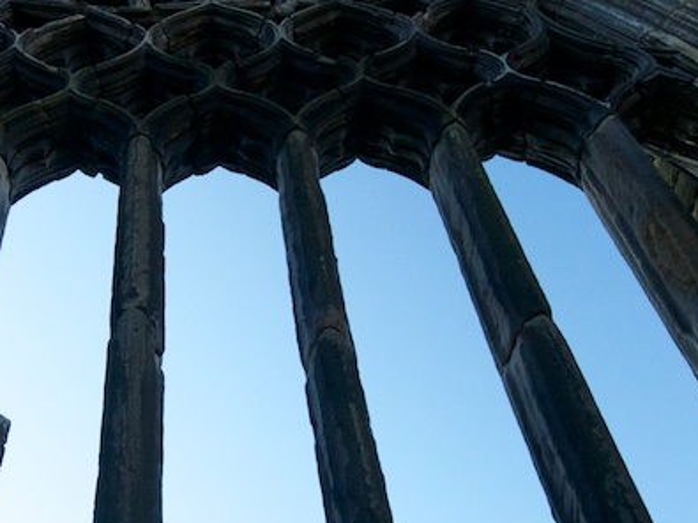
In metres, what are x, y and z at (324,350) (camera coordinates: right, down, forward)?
(-0.07, 0.25, 3.73)

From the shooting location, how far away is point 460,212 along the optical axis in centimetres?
462

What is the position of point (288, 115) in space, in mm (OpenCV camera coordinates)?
(-238, -570, 5159)

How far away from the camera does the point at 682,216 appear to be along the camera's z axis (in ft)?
14.5

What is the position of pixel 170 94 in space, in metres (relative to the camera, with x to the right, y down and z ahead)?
(-0.75, -0.70, 5.52)

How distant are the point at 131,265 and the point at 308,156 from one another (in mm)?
1006

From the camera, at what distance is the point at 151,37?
5.66 metres

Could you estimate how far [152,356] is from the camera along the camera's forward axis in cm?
372

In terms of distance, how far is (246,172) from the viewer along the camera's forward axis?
17.4ft

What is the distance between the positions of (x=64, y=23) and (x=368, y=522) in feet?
11.4

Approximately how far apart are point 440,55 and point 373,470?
9.22 feet

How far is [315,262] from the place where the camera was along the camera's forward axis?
165 inches

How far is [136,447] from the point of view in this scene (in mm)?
3287

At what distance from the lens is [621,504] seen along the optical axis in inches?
121

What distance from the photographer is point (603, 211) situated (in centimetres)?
484

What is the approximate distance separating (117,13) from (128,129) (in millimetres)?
1055
